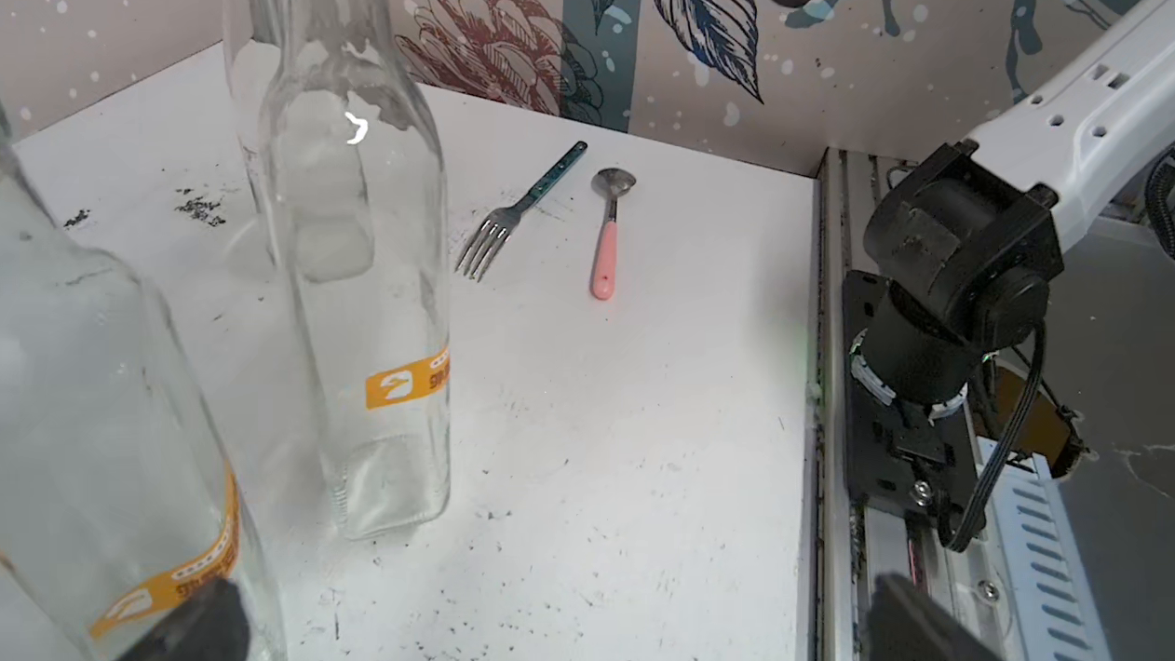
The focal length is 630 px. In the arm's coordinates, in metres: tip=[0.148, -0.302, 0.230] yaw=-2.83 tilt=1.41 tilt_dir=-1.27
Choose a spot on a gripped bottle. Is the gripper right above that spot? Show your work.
Gripped bottle: pixel (369, 239)
Where the gripper would land: below the picture
Gap right in the picture ≈ -0.052 m
Gap up in the picture ≈ 0.105 m
Picture right, in the arm's axes = (cos(yaw), sin(yaw)) = (cos(-2.83), sin(-2.83)) = (-0.952, -0.307)
Picture up, in the arm's axes = (-sin(yaw), cos(yaw)) = (0.307, -0.952)
Move = gap right × picture right + gap up × picture up = -0.052 × (-0.952, -0.307) + 0.105 × (0.307, -0.952) = (0.082, -0.084) m
Target = tip + move = (0.148, -0.302) + (0.082, -0.084) = (0.230, -0.386) m
Distance to move = √(0.082² + (-0.084)²) = 0.117 m
Lined up (within 0.02 m)? 0.117 ≥ 0.02, so no
